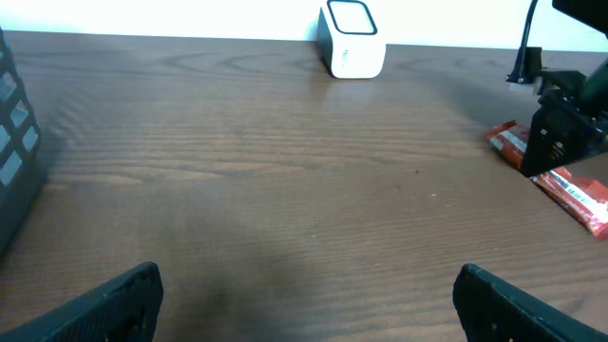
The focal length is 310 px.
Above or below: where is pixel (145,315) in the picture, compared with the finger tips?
In the picture, pixel (145,315) is below the finger tips.
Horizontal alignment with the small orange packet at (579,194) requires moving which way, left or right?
Hmm, right.
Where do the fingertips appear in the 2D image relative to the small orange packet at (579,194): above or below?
The fingertips appear below the small orange packet at (579,194) in the 2D image.
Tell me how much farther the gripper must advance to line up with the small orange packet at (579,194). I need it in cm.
Around 21.6 centimetres forward.
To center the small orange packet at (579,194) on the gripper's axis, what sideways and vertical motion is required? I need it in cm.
Move the gripper 29.6 centimetres right and 9.4 centimetres down.
